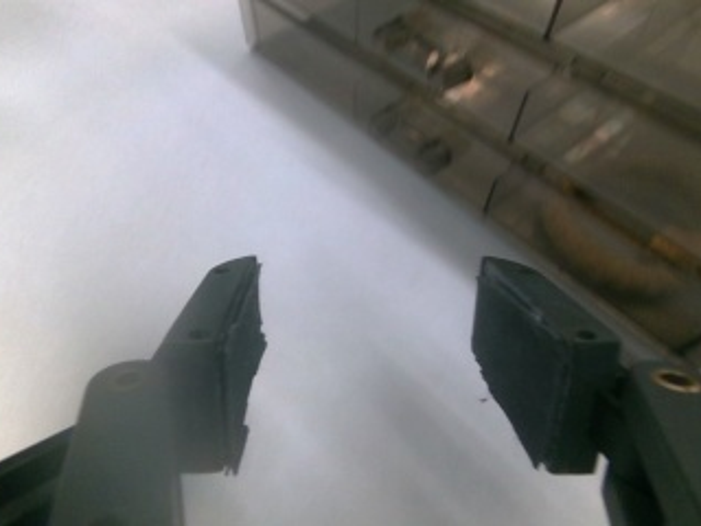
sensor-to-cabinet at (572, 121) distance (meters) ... 0.13
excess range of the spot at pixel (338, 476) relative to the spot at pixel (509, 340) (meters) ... 0.04
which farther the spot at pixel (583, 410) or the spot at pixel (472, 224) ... spot at pixel (472, 224)
